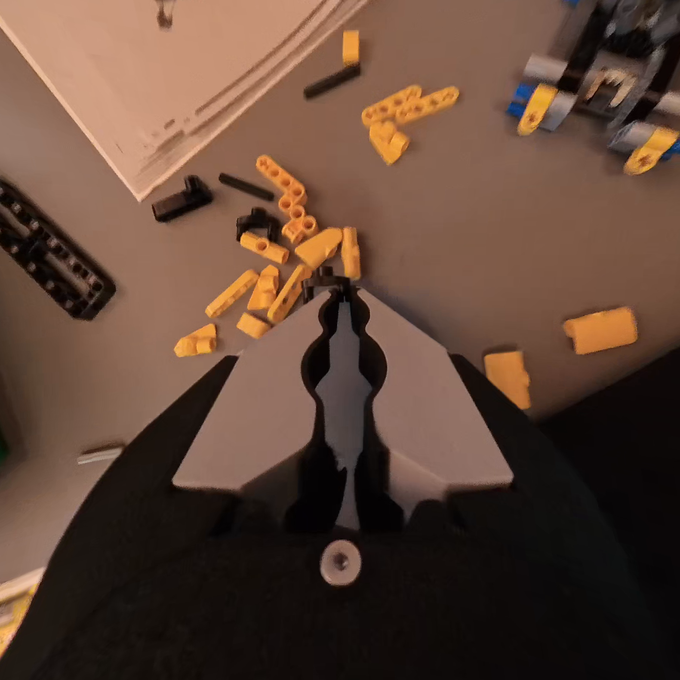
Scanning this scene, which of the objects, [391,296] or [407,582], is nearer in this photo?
[407,582]

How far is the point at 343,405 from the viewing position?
0.538 ft

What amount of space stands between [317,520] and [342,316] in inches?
3.66

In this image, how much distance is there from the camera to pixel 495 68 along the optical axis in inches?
6.39

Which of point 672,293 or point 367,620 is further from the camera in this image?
point 672,293

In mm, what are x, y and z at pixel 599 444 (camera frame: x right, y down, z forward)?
(101, 40, 134)

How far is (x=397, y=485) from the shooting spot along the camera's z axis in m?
0.073

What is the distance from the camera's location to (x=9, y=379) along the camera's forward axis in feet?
0.627

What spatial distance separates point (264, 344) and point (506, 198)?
13.5 centimetres

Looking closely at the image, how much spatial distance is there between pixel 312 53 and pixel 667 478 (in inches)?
9.81

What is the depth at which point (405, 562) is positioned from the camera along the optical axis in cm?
5.1

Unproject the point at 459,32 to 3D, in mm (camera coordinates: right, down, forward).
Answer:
(61, -157, 166)

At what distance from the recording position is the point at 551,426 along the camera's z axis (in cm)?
14.5

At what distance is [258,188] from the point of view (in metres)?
0.173

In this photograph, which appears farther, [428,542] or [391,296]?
[391,296]

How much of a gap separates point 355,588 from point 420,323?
125 millimetres

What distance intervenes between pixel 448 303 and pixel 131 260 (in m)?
0.166

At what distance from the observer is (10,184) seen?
0.658ft

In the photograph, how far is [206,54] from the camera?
185 millimetres

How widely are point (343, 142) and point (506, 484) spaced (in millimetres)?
170

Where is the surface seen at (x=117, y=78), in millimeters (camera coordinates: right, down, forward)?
(-127, -151, 193)
